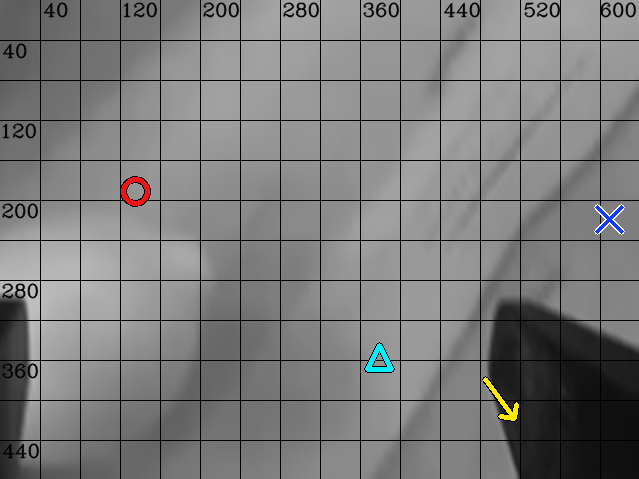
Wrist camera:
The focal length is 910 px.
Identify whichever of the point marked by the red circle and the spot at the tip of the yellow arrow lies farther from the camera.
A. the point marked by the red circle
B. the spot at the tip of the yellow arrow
A. the point marked by the red circle

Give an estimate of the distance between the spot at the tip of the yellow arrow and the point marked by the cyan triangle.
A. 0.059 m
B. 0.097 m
B. 0.097 m

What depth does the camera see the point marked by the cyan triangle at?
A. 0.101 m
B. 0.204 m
B. 0.204 m

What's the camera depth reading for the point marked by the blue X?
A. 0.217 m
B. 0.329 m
A. 0.217 m

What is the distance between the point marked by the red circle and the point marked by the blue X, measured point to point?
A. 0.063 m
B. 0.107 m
B. 0.107 m

